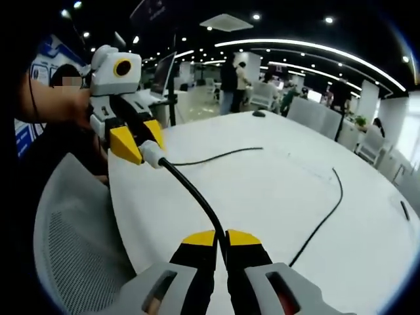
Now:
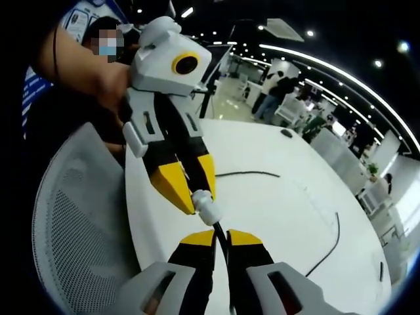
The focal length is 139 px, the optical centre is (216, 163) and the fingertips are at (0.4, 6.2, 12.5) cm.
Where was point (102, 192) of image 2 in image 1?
[90, 211]
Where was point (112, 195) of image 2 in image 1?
[101, 213]
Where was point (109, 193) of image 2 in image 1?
[97, 211]
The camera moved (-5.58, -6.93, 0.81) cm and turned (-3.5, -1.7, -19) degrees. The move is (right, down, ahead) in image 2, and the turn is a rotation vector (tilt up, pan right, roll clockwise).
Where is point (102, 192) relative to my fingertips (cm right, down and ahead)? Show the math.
Same point in image 1: (90, 211)
Lens distortion: too large to triangulate
Estimated depth ≈ 21.2 cm
Right of the camera ≈ -23.7 cm
Down from the camera ≈ 6.2 cm
Offset = (right, down, depth) - fingertips = (-23.7, 6.2, 21.2) - (0.4, 6.2, 12.5) = (-24.1, 0.0, 8.7) cm
Between the fingers? no
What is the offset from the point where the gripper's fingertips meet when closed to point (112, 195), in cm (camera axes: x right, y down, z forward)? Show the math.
Same point in image 1: (101, 213)
Lens distortion: too large to triangulate
Estimated depth ≈ 24.1 cm
Right of the camera ≈ -23.1 cm
Down from the camera ≈ 7.3 cm
Offset = (right, down, depth) - fingertips = (-23.1, 7.3, 24.1) - (0.4, 6.2, 12.5) = (-23.5, 1.1, 11.6) cm
Between the fingers? no
